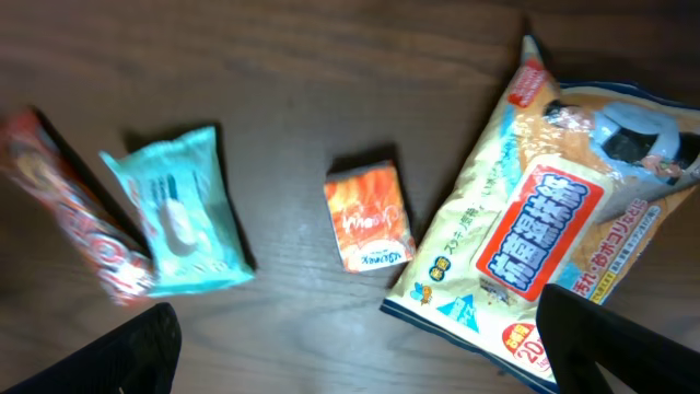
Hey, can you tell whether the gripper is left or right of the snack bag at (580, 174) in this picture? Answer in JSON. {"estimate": "left"}
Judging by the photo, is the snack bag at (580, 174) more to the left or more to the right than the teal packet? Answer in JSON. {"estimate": "right"}
